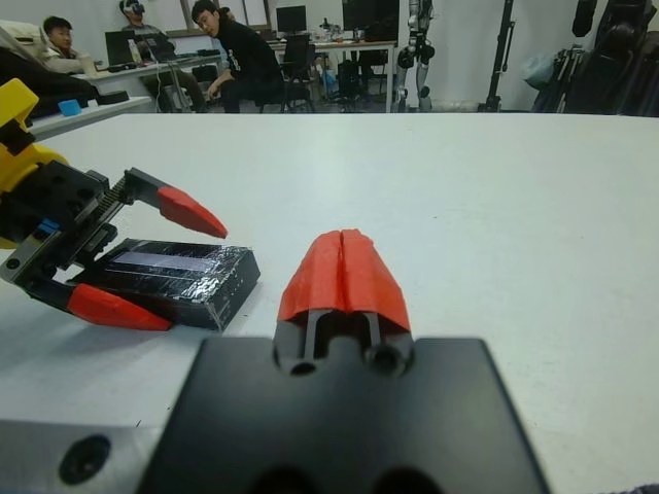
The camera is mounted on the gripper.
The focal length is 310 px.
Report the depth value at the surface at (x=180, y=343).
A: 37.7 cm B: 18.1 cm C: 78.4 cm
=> B
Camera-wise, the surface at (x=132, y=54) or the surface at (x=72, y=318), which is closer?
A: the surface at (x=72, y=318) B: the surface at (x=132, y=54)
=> A
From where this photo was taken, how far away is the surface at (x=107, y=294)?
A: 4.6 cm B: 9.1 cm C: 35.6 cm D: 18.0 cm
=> D
